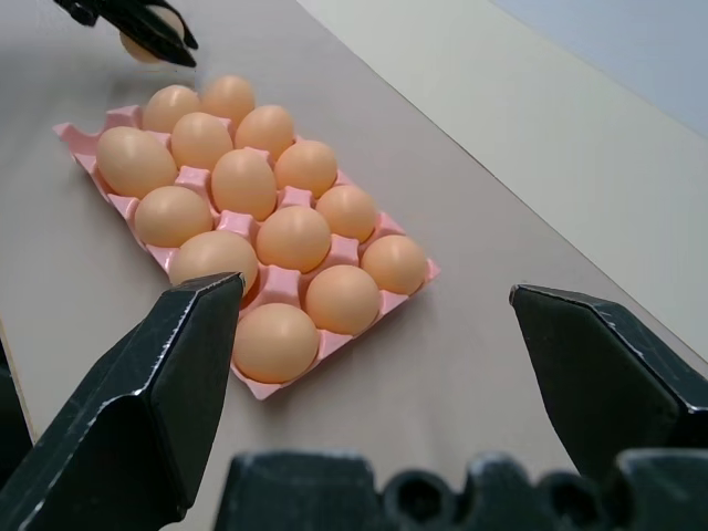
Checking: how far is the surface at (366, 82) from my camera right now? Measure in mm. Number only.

467

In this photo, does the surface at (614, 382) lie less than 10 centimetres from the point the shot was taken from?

Yes.

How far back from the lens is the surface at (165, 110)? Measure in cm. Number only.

30.0

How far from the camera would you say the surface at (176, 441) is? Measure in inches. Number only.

2.5

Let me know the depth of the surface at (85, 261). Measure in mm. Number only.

251

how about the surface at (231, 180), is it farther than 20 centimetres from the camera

Yes.

